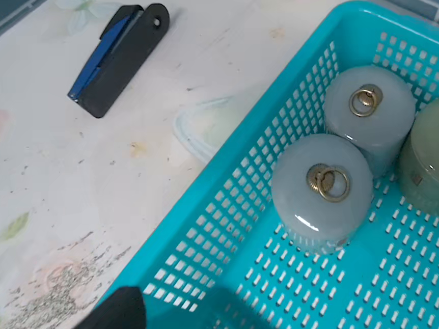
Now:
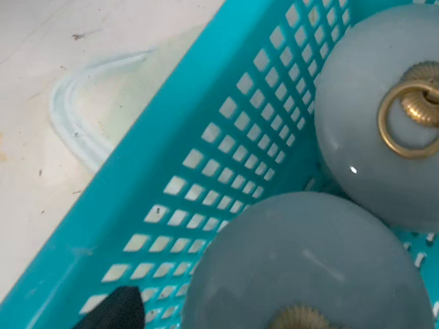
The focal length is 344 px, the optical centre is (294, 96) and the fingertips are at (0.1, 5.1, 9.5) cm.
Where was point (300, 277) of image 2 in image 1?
[319, 155]
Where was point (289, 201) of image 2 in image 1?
[313, 136]
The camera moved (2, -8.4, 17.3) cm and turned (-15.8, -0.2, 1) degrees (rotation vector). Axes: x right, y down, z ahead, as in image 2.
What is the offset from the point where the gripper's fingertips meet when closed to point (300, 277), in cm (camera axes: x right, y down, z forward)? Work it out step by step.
Same point in image 1: (319, 155)
Lens distortion: small
Corrected for the turn = (319, 155) rotated by (15.8, 0.2, -1) degrees = (320, 59)
Disparity in y = 59 - 277 = -218 px
Pixels from centre = 59 - 96 = -37 px
Depth = (focal length × move down - pixels from centre × move ahead) / disparity = (344 × (-8.4) - (-37) × 17.3) / (-218) = (-2889.6 - (-640.1)) / (-218) = -2249.5 / (-218) = 10.3 cm
Right of the camera ≈ 0.2 cm
Down from the camera ≈ 5.1 cm
From the fingertips = (right, down, depth) - fingertips = (0.2, 5.1, 10.3) - (0.1, 5.1, 9.5) = (0.1, 0.0, 0.8) cm
If I closed now, would that point be between the fingertips? maybe
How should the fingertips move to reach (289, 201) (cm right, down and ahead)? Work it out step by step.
Same point in image 1: (313, 136)
Lens distortion: small
Corrected for the turn = (313, 136) rotated by (15.8, 0.2, -1) degrees = (314, 40)
Disparity in y = 40 - 201 = -161 px
Pixels from centre = 40 - 96 = -56 px
Depth = (focal length × move down - pixels from centre × move ahead) / disparity = (344 × (-8.4) - (-56) × 17.3) / (-161) = (-2889.6 - (-968.8)) / (-161) = -1920.8 / (-161) = 11.9 cm
Right of the camera ≈ -0.2 cm
Down from the camera ≈ 3.4 cm
From the fingertips = (right, down, depth) - fingertips = (-0.2, 3.4, 11.9) - (0.1, 5.1, 9.5) = (-0.3, -1.7, 2.4) cm
If I closed now, would that point be between the fingertips? no
